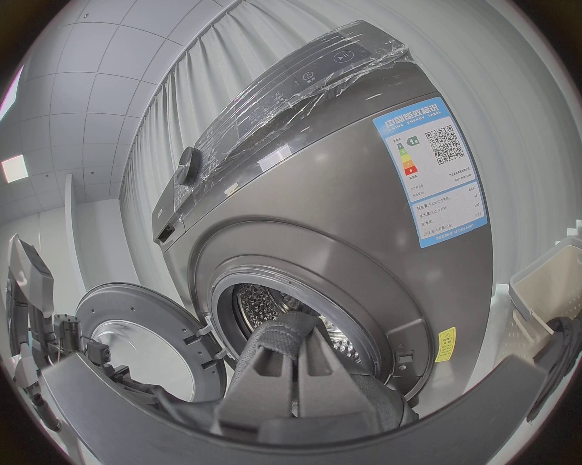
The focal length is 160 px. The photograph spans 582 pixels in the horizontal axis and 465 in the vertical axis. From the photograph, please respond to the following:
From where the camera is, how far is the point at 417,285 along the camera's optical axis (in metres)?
0.114

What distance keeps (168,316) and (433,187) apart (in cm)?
48.4

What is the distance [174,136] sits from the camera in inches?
41.71

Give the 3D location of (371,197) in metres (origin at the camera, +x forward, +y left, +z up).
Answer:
(0.118, -0.064, 0.028)

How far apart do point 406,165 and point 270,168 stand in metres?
0.122

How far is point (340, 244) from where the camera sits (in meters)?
0.143

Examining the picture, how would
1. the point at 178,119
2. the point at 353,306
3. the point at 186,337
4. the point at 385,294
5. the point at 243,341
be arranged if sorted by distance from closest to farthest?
the point at 385,294, the point at 353,306, the point at 186,337, the point at 243,341, the point at 178,119

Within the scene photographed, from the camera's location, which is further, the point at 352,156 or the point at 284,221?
the point at 284,221

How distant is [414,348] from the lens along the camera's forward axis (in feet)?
0.409

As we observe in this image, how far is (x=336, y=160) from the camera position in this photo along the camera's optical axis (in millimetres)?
123

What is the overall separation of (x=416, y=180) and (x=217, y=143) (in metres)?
0.221

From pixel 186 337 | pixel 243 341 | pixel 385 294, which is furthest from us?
pixel 243 341

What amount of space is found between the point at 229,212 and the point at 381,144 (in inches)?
7.11

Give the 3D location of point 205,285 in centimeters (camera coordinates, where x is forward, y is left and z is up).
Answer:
(29.1, 17.8, -11.1)

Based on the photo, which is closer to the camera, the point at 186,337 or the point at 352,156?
the point at 352,156

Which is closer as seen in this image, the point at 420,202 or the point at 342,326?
the point at 420,202

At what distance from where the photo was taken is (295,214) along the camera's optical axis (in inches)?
6.05

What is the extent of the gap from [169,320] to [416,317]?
0.445m

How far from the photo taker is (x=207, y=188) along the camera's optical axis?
0.200 m

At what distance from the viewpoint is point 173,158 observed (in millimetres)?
1093

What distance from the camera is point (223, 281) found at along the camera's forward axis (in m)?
0.241

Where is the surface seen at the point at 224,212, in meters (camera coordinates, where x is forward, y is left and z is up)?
(0.197, 0.088, 0.025)

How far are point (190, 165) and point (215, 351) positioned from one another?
41.6 cm
